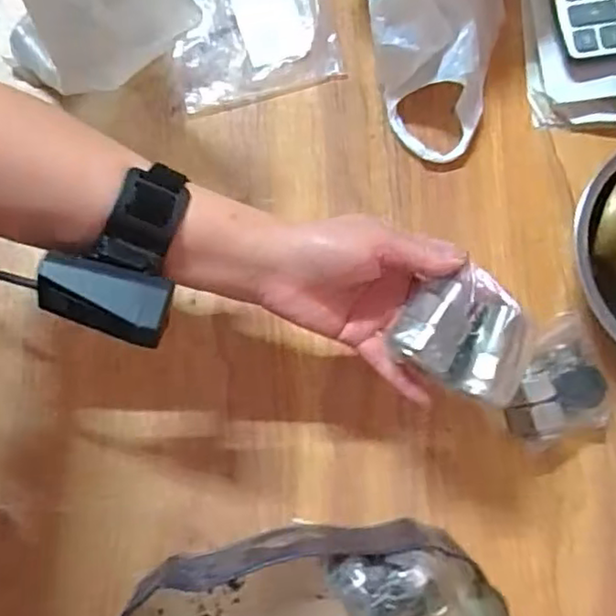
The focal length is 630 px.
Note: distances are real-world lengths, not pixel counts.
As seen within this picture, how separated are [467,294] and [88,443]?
0.950 feet

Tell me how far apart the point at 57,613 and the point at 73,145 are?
0.324m

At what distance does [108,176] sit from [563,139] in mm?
367

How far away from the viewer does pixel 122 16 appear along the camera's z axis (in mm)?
359

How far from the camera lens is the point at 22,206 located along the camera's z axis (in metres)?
0.315

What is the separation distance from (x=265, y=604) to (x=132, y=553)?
0.097m

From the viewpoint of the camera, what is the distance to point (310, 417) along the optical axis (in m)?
0.473

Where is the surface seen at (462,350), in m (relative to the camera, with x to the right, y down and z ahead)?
(0.081, 0.021, 0.346)

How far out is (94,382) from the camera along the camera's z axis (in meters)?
0.470

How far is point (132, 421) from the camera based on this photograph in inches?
18.31

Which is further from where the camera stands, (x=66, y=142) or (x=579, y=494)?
(x=579, y=494)

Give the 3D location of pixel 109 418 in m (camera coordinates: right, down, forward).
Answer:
(-0.147, 0.079, 0.465)

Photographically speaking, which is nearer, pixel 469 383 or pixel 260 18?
pixel 469 383

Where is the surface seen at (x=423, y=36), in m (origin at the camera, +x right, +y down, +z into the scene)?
(0.084, -0.199, 0.442)

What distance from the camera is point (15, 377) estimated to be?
467 mm

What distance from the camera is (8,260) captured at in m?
0.480

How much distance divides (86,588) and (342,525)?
18.0 centimetres

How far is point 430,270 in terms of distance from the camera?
359 millimetres

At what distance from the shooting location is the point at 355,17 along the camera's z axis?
1.657ft

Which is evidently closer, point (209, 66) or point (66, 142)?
point (66, 142)

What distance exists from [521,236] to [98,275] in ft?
1.071
